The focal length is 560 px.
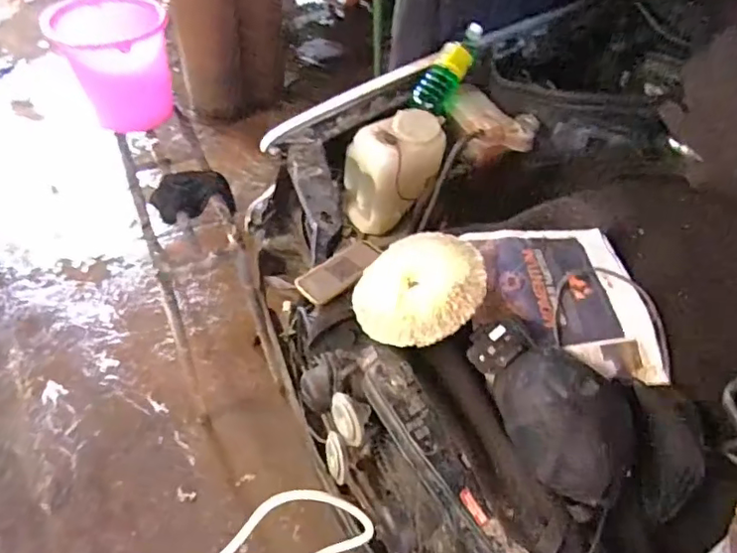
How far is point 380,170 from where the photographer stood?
1.31 meters

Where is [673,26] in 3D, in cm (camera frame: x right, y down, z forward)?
(78.4, -64.4, 146.1)

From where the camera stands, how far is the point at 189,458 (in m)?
1.60

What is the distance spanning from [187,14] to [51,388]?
1.47 meters

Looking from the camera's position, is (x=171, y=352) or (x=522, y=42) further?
(x=171, y=352)

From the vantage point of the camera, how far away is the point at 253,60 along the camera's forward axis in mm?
2437

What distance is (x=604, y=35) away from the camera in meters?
1.52

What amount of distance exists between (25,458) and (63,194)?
116.5cm

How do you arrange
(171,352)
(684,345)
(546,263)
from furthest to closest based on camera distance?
(171,352)
(546,263)
(684,345)

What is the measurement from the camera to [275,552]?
1.45m

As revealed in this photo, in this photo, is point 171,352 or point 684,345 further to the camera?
point 171,352

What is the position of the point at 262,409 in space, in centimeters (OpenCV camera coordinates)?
(-31.2, 39.0, 164.6)

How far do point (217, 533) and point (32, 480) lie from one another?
551 millimetres

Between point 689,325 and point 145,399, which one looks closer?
point 689,325

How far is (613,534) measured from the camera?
738 mm

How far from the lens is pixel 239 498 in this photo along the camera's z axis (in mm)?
1489

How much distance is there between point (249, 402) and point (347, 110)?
35.14 inches

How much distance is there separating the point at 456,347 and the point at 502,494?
229 millimetres

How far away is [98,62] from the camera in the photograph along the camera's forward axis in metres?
1.41

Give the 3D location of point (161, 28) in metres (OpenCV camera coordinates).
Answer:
(-0.530, -0.634, 1.438)

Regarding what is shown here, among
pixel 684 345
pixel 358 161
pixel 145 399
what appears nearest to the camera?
pixel 684 345

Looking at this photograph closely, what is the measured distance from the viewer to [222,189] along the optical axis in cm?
142.7

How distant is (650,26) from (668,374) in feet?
3.45
